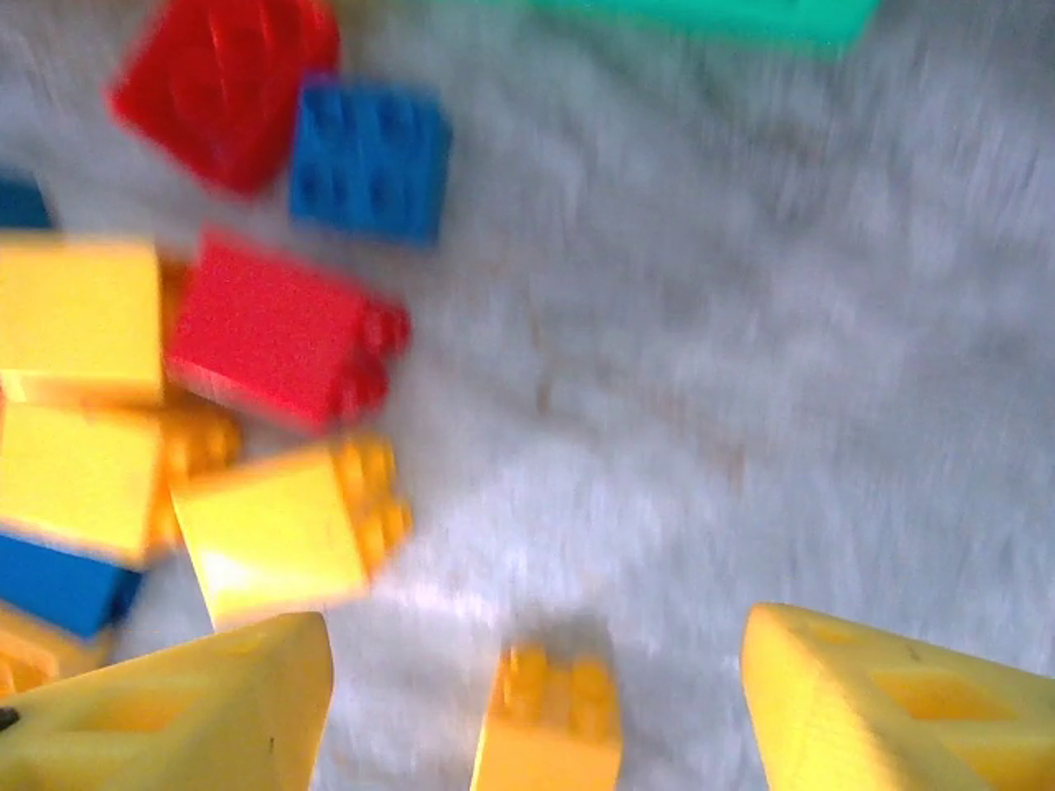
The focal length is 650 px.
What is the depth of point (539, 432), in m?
0.167
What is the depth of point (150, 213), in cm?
16.8
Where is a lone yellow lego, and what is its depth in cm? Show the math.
Pixel: (549, 725)
Endpoints: (485, 716), (618, 716)
Size in the image = 618 - 485 = 133 px
Real size ≈ 3.2 cm
Depth = focal length · real size / size in the image = 650 · 3.2 / 133 = 15.6 cm
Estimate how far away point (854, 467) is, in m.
0.162
